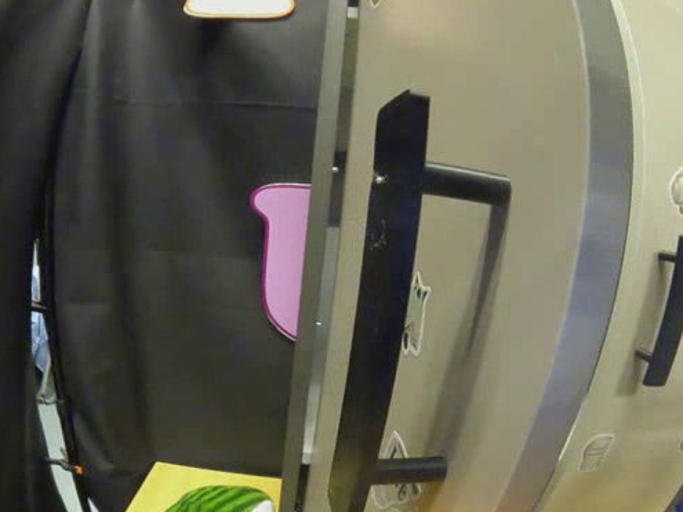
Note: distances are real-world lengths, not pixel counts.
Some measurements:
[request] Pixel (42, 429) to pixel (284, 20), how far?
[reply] 873 millimeters
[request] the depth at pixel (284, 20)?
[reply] 617 millimeters
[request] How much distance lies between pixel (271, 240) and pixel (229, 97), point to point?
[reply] 269 millimeters
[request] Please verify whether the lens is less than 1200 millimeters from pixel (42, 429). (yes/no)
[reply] yes
